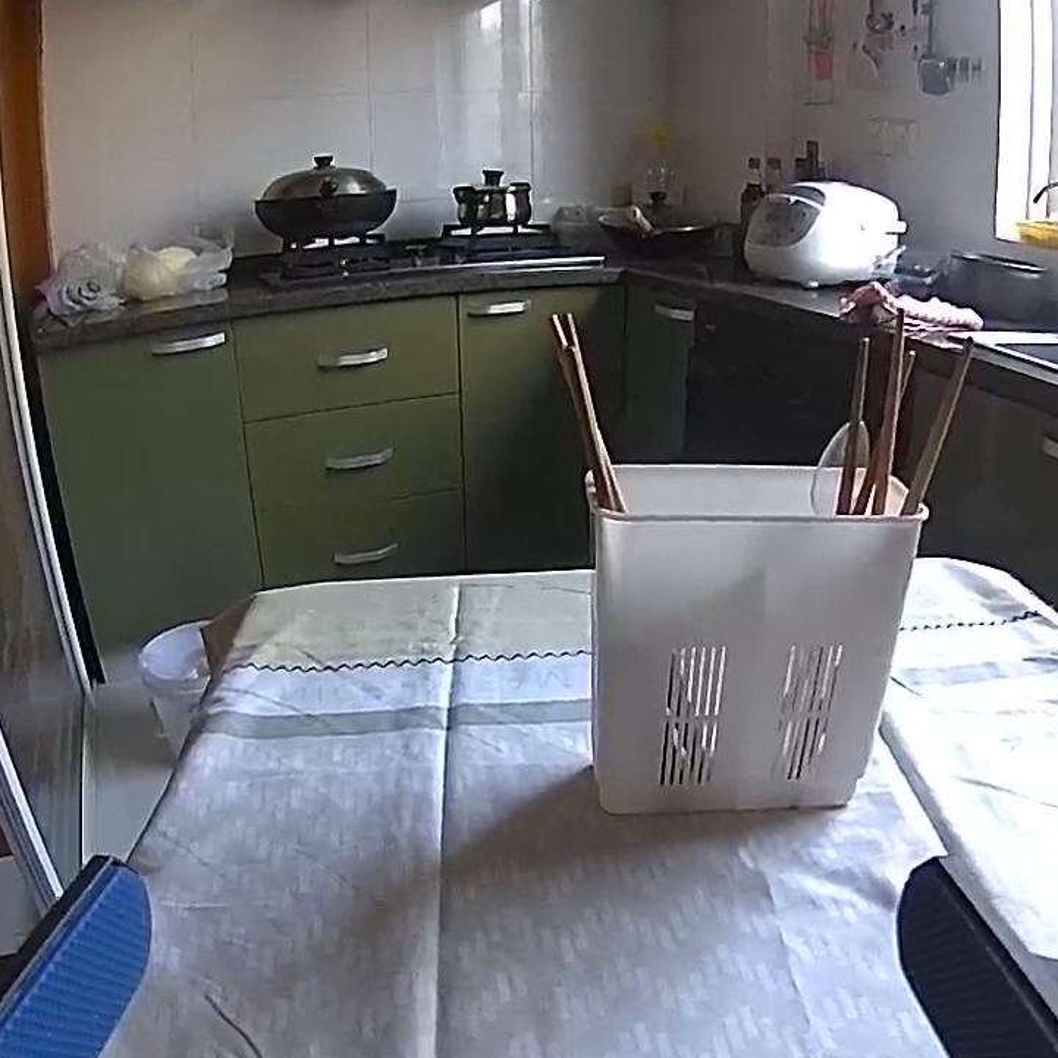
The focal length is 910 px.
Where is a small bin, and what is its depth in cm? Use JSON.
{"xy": [744, 618], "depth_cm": 38.3}
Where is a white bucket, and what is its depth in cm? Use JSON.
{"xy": [173, 665], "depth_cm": 167.7}
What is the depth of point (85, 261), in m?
1.711
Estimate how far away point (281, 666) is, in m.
0.572
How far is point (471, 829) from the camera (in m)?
0.434
